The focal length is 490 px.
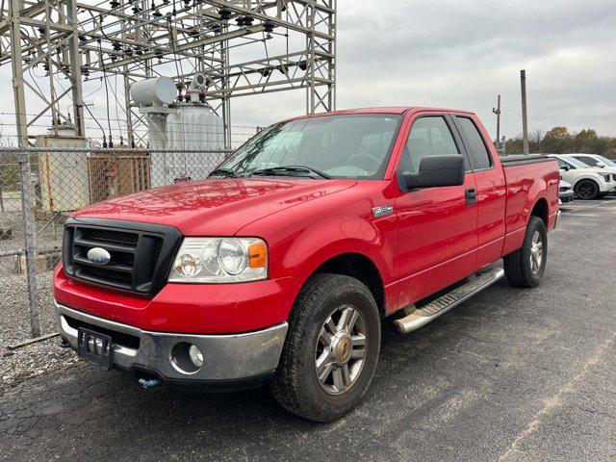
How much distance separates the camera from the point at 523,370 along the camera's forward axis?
3.46 meters

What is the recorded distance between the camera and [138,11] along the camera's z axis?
14969mm

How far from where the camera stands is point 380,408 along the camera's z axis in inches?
117

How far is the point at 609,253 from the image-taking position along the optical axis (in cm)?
767

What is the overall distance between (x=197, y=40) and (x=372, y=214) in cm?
1457

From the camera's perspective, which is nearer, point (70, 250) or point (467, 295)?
point (70, 250)

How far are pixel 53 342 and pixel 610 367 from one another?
4.36 meters

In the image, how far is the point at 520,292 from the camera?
17.9 ft

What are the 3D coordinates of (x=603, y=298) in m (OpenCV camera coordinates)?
(3.12, 0.72, 5.16)

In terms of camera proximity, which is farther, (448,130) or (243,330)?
(448,130)

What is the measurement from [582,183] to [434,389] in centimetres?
1765

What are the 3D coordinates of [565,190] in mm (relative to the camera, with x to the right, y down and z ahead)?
(7427, -1180, 14062)

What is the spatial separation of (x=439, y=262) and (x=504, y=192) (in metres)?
1.44

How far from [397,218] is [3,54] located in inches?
626

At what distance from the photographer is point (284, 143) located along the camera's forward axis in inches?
156

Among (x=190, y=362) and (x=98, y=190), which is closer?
(x=190, y=362)

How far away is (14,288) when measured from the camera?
568 cm

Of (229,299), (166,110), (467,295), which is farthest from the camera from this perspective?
(166,110)

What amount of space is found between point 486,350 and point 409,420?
4.21 ft

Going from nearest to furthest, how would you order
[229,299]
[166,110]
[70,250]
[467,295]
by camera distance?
[229,299], [70,250], [467,295], [166,110]

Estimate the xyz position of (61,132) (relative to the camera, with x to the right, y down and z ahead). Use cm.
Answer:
(-574, -229, 1133)

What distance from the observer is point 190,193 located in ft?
10.0

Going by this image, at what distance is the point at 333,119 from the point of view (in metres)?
3.93
